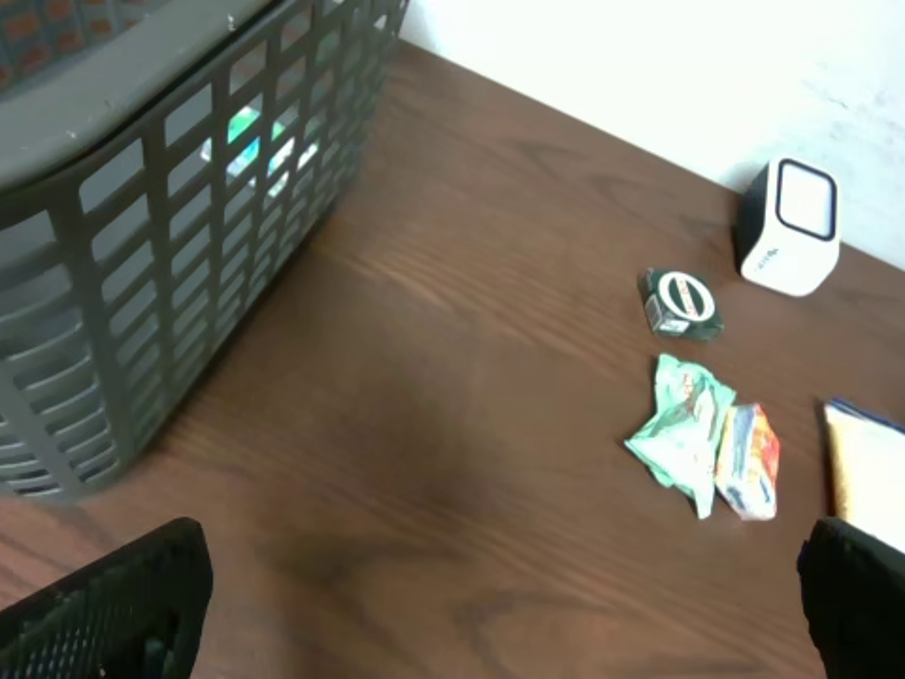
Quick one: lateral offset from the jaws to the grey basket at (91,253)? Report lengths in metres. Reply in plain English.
The lateral move that lines the hand up with the grey basket at (91,253) is 0.122 m left.
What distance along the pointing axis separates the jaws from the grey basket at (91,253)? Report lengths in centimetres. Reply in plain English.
Moving straight along its axis, the tool tip reaches the level of the grey basket at (91,253) after 10.4 cm.
